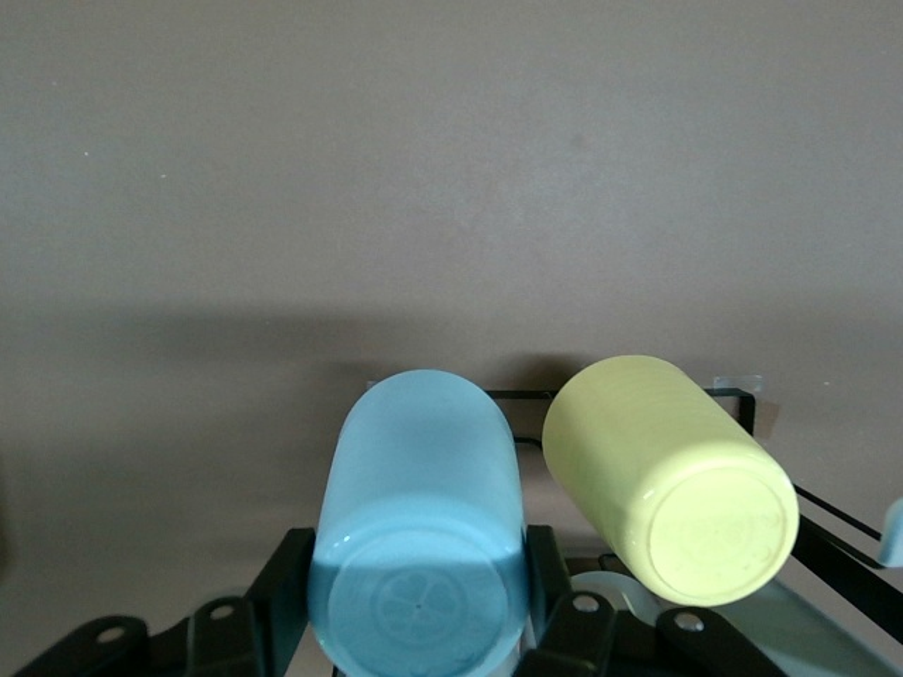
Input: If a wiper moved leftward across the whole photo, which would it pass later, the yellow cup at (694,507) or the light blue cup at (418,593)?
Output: the light blue cup
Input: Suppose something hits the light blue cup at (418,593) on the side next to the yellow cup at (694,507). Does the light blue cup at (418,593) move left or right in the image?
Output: left
